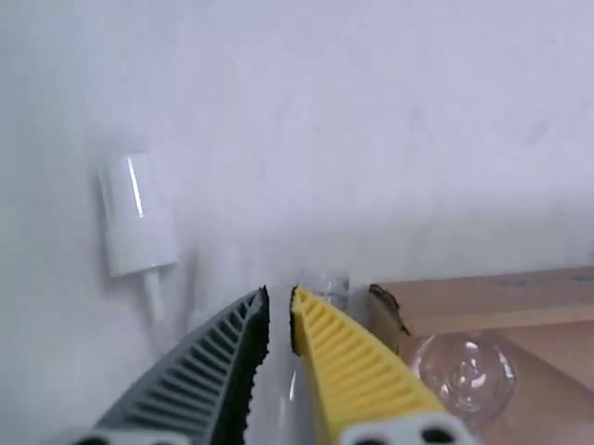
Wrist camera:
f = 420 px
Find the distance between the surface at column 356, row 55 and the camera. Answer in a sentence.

That's 6.0 in.

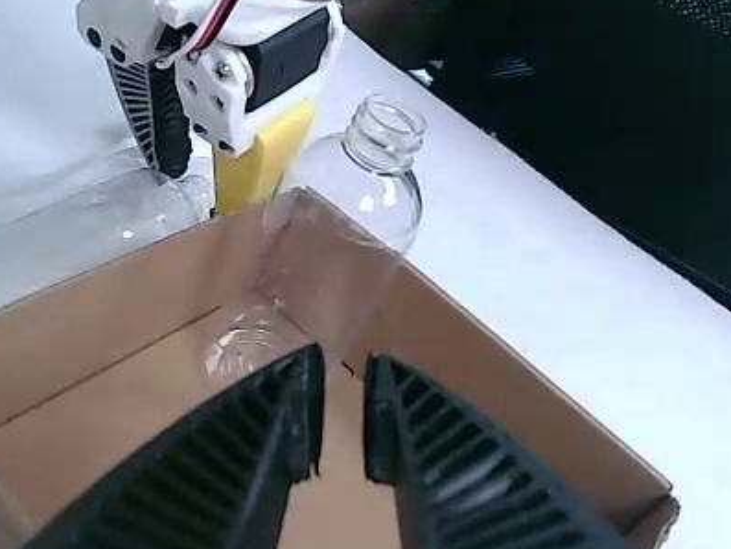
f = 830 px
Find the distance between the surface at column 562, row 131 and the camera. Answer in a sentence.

That's 23.7 in.

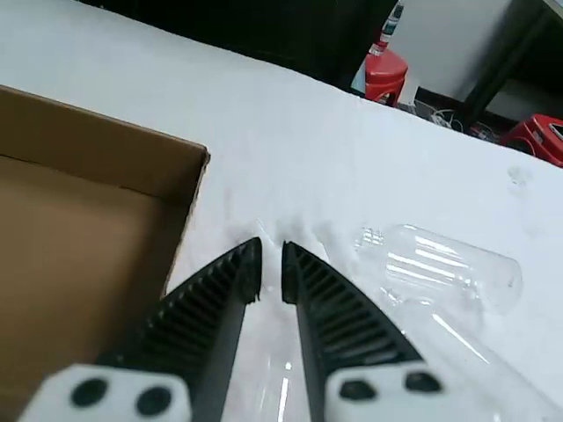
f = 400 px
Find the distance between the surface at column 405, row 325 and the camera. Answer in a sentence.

That's 9.9 in.

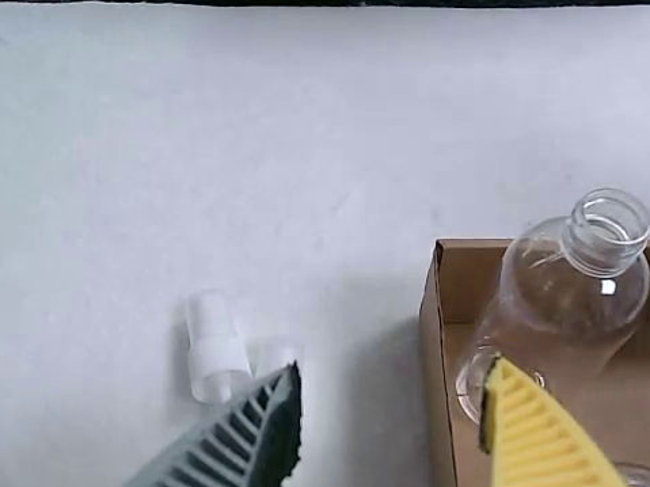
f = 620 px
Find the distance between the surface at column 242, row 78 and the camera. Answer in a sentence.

That's 13.6 in.

